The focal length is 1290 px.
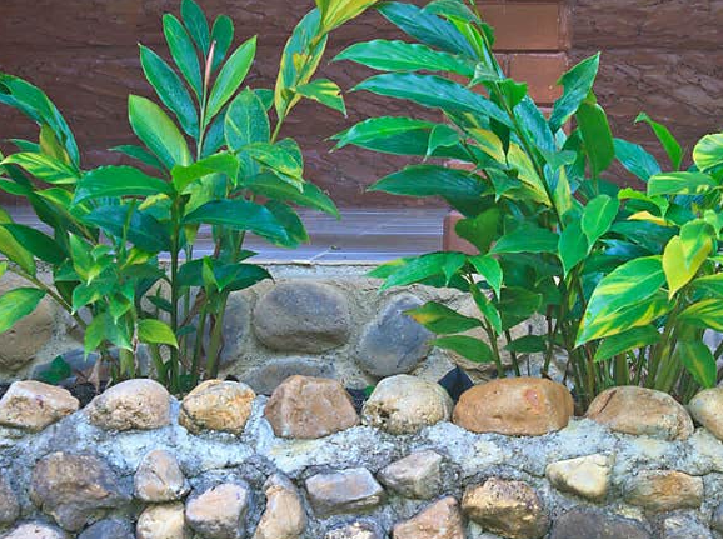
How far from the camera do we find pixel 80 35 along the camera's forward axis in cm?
526

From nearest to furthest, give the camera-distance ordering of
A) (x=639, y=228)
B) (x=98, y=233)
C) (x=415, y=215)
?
(x=639, y=228) < (x=98, y=233) < (x=415, y=215)

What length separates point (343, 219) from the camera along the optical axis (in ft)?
14.4

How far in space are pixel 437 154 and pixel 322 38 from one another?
0.38m

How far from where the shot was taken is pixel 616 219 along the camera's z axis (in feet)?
8.10

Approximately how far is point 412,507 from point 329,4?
3.29 ft

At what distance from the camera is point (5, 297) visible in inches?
101

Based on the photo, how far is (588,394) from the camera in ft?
8.45

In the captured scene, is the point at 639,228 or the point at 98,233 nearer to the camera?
the point at 639,228

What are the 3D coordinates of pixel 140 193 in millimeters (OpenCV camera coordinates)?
(-409, -142, 2426)

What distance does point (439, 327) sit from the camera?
8.38 feet

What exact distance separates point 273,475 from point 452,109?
758mm

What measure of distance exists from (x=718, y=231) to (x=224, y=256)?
110 centimetres

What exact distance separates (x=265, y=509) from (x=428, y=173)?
0.70m

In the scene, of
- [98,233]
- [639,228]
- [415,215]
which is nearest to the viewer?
[639,228]

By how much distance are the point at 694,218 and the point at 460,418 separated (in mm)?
576

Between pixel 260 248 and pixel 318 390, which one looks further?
pixel 260 248

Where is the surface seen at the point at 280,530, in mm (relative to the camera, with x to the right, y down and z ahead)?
(-148, 480, 2378)

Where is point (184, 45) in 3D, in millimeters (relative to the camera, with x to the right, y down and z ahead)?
(-368, -467, 2725)

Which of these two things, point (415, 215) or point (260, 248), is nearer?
point (260, 248)

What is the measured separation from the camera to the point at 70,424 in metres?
2.51

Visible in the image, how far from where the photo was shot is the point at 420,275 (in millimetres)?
2376

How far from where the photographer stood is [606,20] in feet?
17.0
